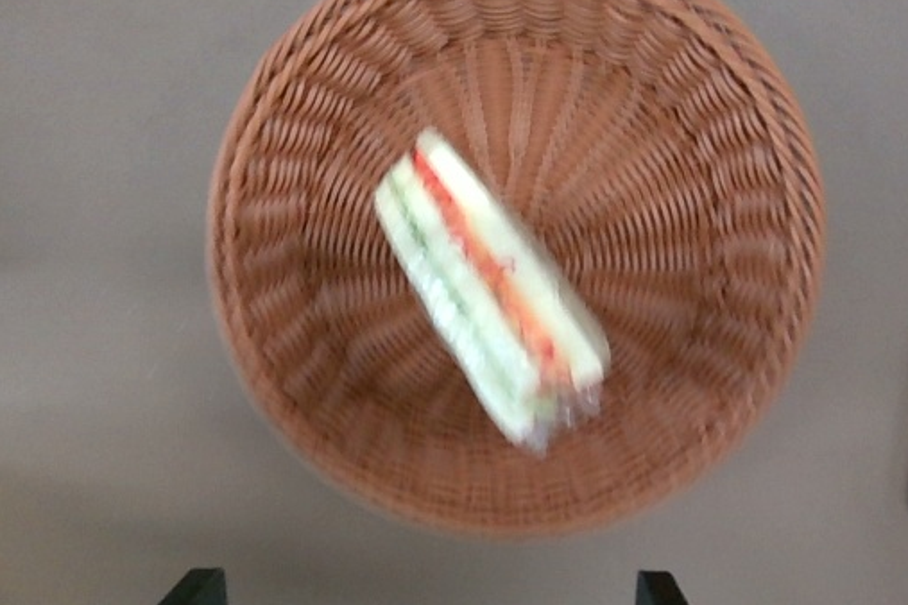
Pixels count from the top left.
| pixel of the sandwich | (489, 292) |
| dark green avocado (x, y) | no dark green avocado in this image |
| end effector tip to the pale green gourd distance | pale green gourd not visible |
